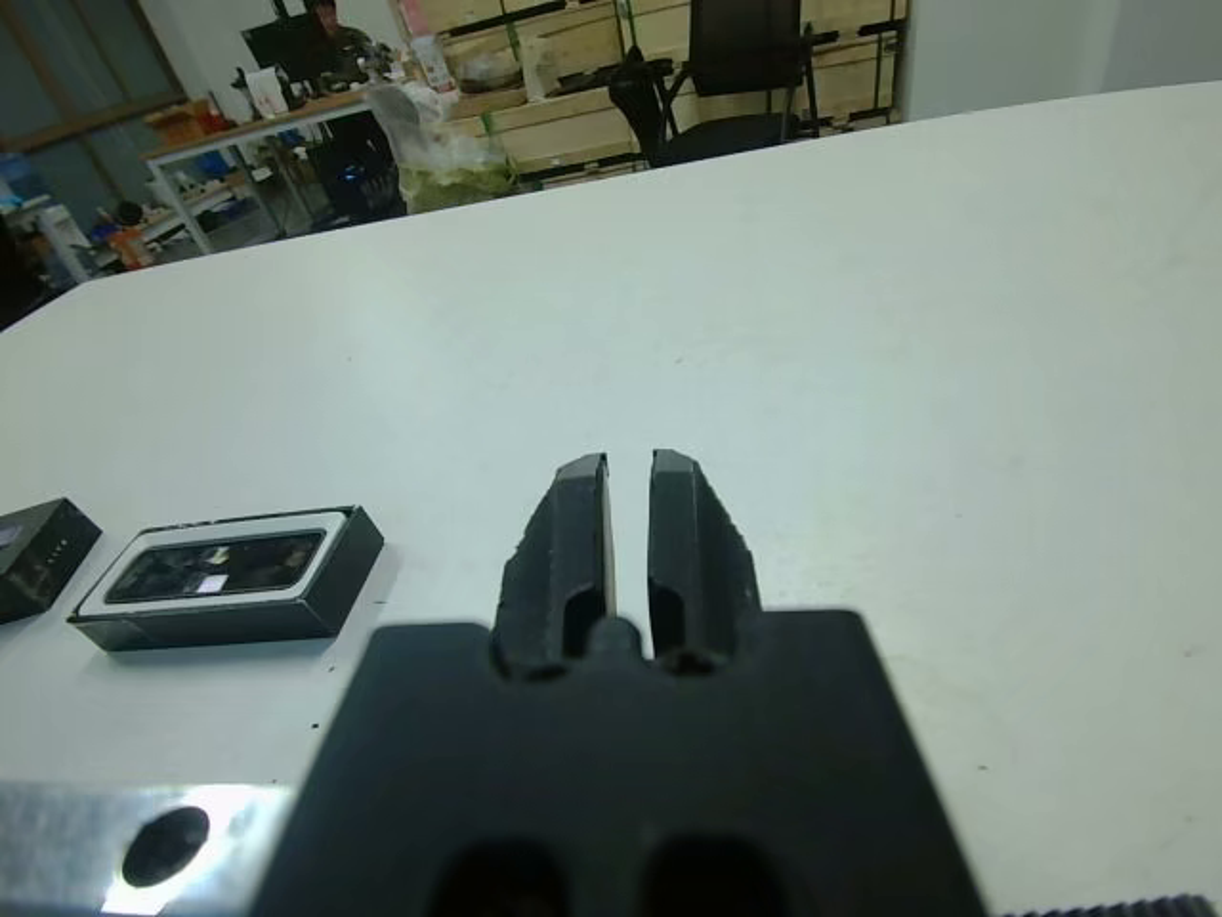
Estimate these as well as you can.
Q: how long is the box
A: 11.2 centimeters
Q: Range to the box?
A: 20.1 centimeters
